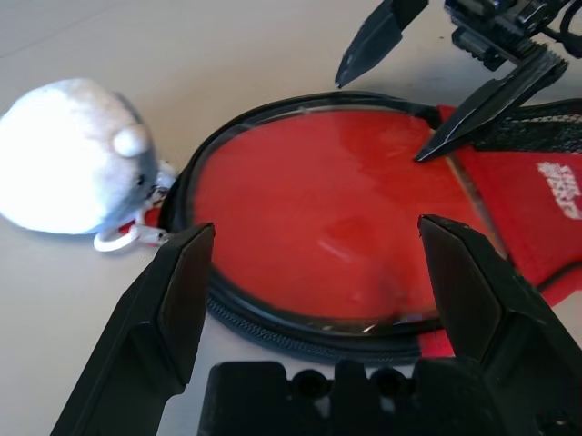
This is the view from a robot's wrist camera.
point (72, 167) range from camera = 18.0 centimetres
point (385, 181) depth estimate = 20.7 centimetres
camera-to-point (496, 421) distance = 5.4 centimetres
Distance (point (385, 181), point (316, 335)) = 10.5 centimetres
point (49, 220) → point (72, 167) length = 3.2 centimetres
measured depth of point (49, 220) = 18.8 centimetres
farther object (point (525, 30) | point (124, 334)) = Point (525, 30)
